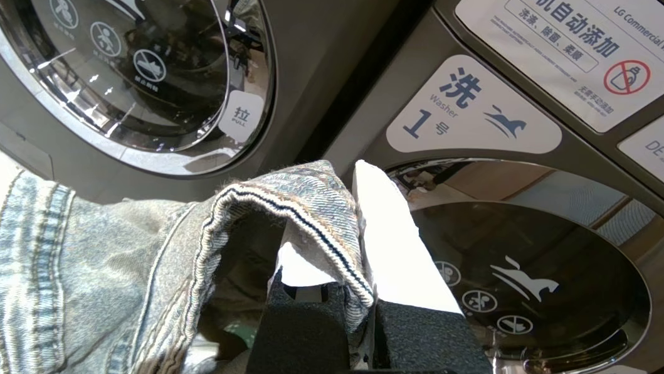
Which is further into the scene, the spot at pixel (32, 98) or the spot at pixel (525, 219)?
spot at pixel (32, 98)
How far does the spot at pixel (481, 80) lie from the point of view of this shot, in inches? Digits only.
17.0
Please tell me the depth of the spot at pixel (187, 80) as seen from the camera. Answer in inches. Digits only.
24.3
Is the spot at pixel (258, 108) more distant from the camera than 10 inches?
Yes.
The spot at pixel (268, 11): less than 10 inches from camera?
No.
